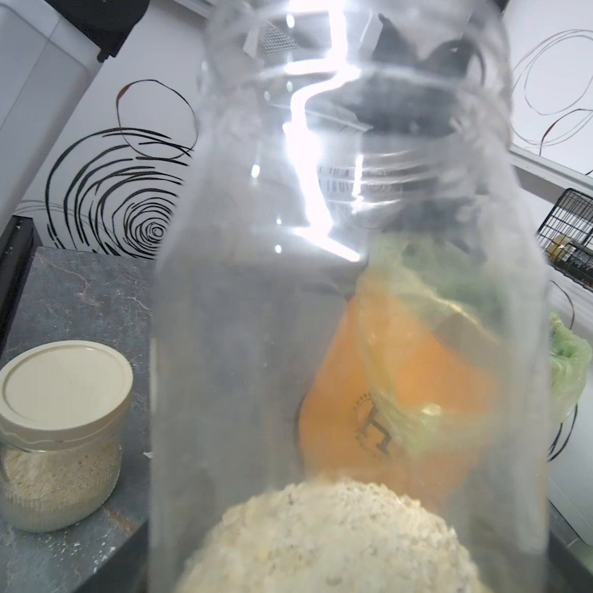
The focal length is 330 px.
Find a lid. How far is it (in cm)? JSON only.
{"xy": [62, 386], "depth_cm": 23.6}
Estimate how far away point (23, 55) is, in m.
0.205
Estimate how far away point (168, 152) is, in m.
0.590
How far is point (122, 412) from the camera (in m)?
0.249
